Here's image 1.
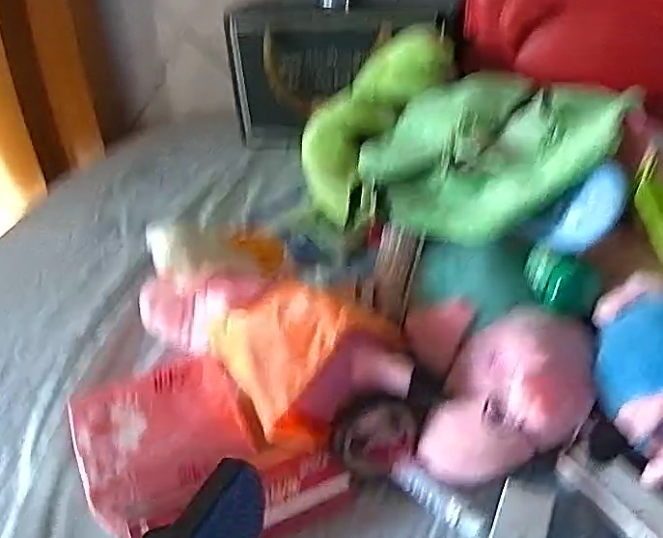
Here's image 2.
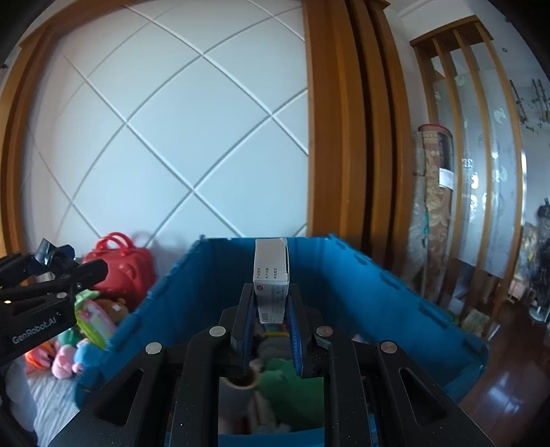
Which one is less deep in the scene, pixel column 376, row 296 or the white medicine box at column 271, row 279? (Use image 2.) white medicine box at column 271, row 279
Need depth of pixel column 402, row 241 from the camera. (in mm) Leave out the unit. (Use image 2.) 818
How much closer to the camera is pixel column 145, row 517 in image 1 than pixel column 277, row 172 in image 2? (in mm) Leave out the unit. 449
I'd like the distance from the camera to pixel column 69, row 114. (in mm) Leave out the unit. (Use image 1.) 803
